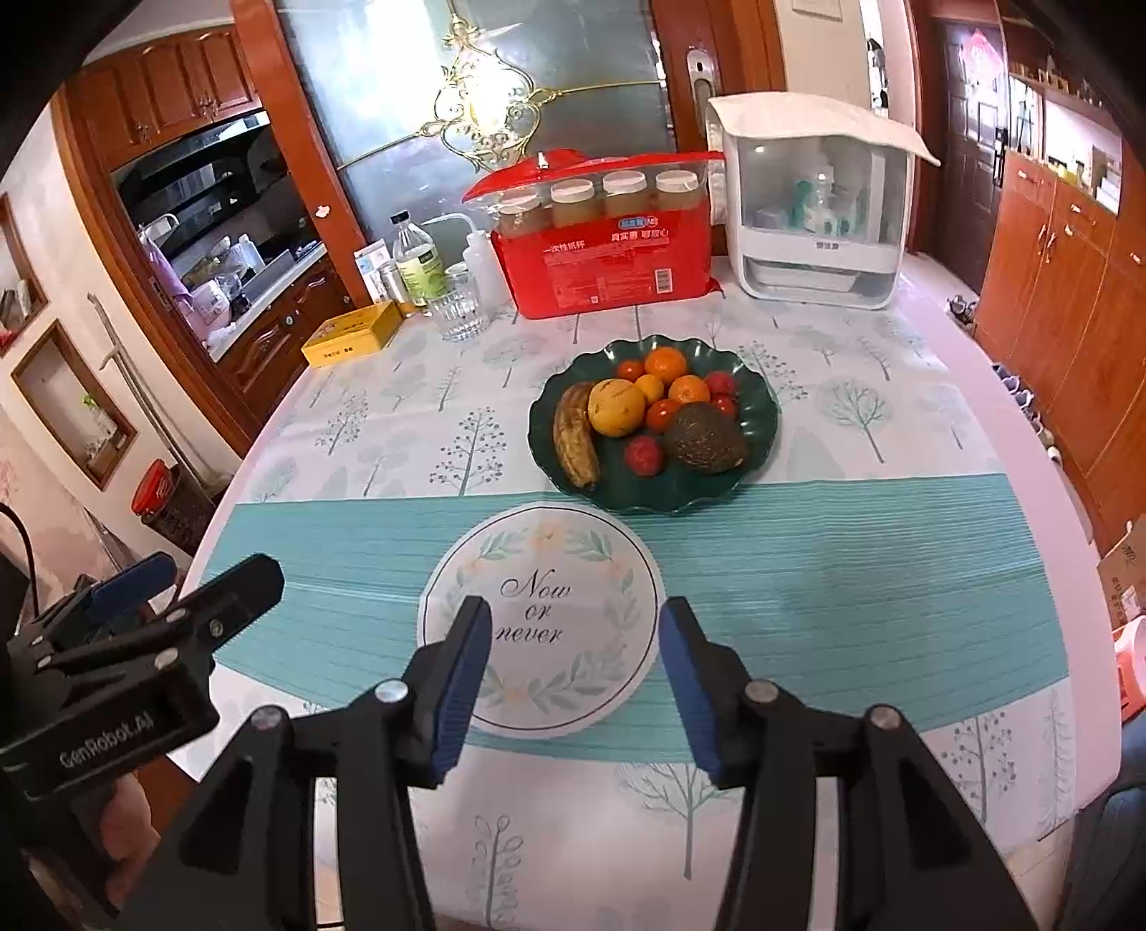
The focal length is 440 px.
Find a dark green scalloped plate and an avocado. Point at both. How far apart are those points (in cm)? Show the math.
Dark green scalloped plate: at (678, 486), depth: about 36.7 cm
Avocado: at (702, 437), depth: about 33.9 cm
Gap in the image plane: about 4.1 cm
Depth gap = 36.7 - 33.9 = 2.8 cm
Total distance = sqrt(gap in the image plane^2 + depth gap^2) = sqrt(4.1^2 + 2.8^2) = 5.0 cm
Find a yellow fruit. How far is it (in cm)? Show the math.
Location: (614, 399)
Edge pixels: (616, 378), (616, 437)
Apparent size = 437 - 378 = 59 px
Physical size: about 5.3 cm
Depth = focal length * physical size / apparent size = 440 * 5.3 / 59 = 39.5 cm
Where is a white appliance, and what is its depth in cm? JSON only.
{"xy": [814, 169], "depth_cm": 37.4}
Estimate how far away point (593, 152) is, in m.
0.558
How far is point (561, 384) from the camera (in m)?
0.461
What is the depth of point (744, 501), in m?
0.353
